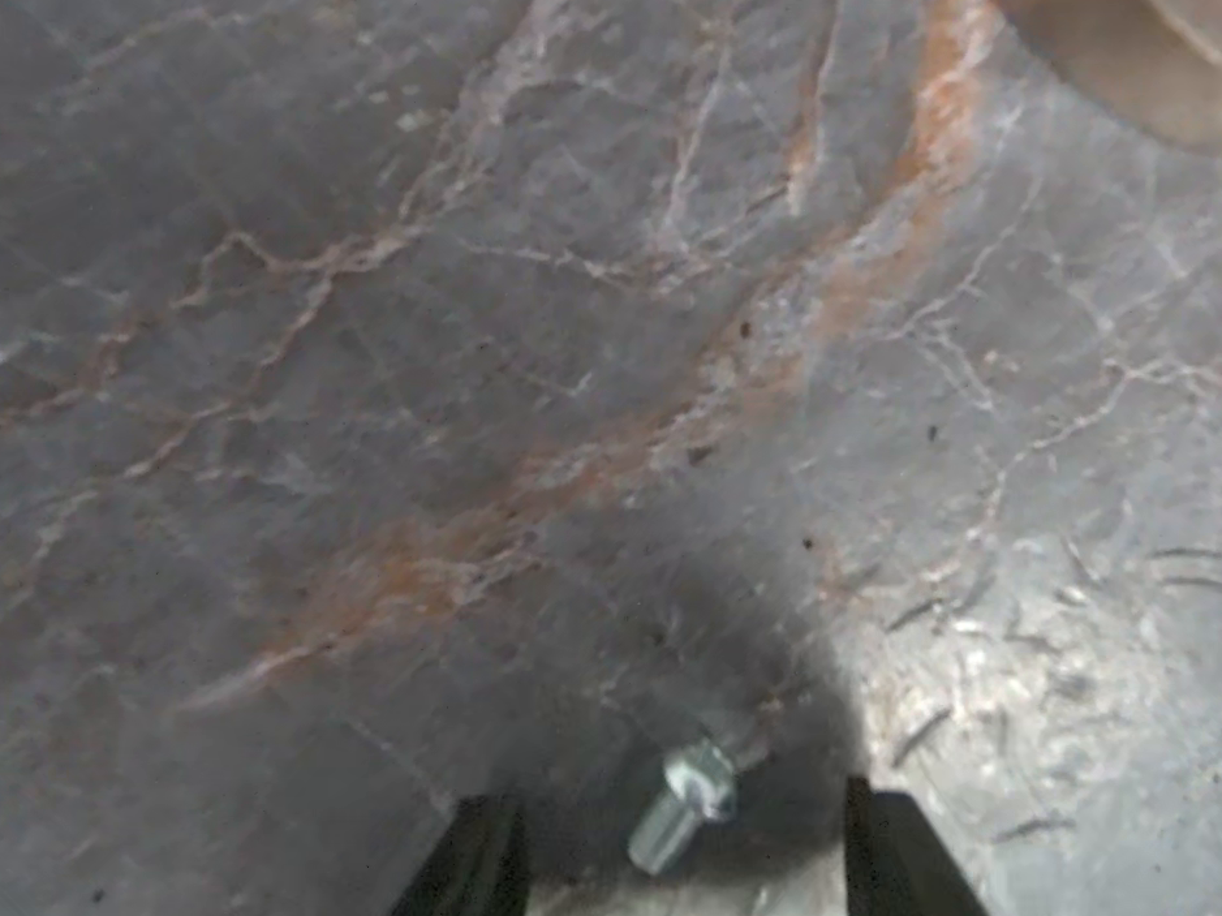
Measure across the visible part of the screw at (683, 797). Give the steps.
Physical size ≈ 1.4 cm
Endpoints: (629, 842), (730, 760)
Apparent size = √((730 − 629)² + (842 − 760)²) = 130 px
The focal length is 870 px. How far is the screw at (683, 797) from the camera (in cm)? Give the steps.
Distance from the camera = focal length × physical size / apparent size = 870 × 1.4 / 130 = 9.4 cm
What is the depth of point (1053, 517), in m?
0.097
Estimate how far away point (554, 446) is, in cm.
9.1
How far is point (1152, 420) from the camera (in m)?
0.097
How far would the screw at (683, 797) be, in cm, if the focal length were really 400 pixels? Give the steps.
Distance from the camera = focal length × physical size / apparent size = 400 × 1.4 / 130 = 4.3 cm
